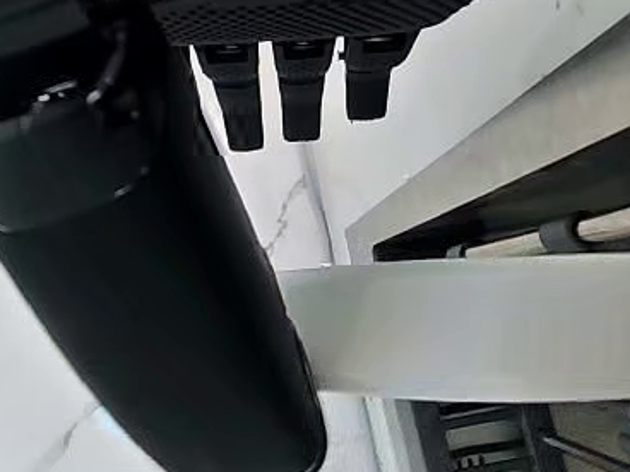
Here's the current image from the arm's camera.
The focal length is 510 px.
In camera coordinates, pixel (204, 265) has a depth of 6 cm.
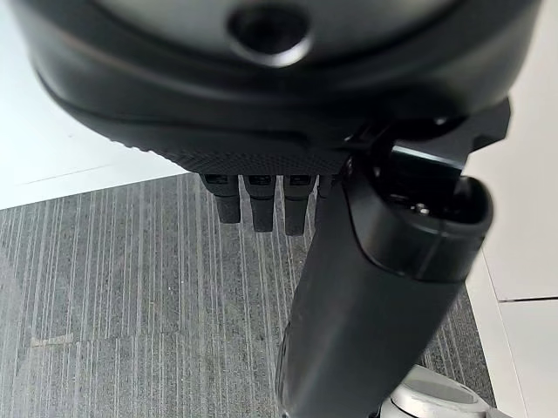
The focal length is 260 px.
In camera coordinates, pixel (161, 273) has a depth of 59 cm.
